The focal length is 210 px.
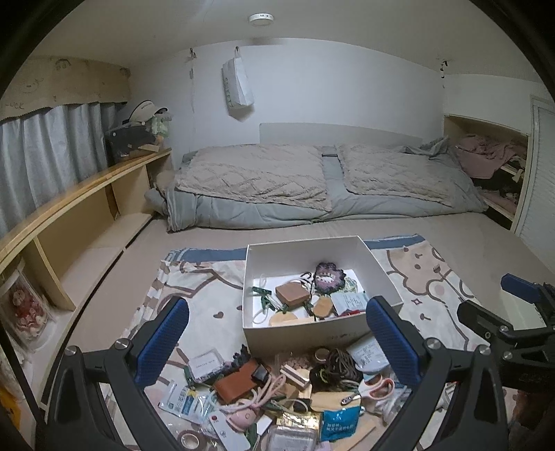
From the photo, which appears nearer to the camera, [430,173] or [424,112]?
[430,173]

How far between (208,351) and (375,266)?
42.3 cm

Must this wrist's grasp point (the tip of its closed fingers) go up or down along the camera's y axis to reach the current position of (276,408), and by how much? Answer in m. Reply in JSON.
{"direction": "down", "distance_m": 0.227}

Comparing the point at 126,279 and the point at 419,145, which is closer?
the point at 126,279

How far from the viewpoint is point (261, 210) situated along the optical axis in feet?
2.93

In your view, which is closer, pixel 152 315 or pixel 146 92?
pixel 152 315

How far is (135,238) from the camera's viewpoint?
793mm

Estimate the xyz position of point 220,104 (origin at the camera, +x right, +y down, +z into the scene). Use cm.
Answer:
(-32.2, -77.1, 103.6)

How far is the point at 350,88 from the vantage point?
1010mm

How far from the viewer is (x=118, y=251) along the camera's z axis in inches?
26.11

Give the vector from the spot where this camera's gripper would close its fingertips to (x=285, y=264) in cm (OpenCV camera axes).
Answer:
(2.9, 4.2, 46.2)

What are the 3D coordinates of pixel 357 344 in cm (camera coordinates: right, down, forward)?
(16.5, 21.4, 36.6)

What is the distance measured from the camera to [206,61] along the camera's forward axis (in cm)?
87.5

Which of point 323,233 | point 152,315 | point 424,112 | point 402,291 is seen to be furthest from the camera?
point 424,112

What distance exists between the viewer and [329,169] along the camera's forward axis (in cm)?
109.5

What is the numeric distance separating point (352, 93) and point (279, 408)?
4.804 ft

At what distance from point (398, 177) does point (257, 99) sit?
884 mm

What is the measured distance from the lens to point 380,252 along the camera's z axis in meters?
0.64

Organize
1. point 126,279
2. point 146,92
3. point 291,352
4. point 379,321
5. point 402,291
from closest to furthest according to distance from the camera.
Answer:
1. point 379,321
2. point 291,352
3. point 402,291
4. point 126,279
5. point 146,92

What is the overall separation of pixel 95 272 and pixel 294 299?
67.8 centimetres

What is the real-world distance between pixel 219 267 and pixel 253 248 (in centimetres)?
13.2

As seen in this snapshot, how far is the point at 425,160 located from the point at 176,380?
5.169ft

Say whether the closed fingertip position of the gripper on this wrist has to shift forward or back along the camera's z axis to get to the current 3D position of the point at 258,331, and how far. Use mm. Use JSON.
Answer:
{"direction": "forward", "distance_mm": 202}

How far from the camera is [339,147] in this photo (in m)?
1.12

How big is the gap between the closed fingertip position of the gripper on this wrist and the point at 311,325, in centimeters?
24.1

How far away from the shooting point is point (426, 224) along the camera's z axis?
85.1cm

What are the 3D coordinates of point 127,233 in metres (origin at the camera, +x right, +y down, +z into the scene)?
(-0.657, -0.016, 0.781)
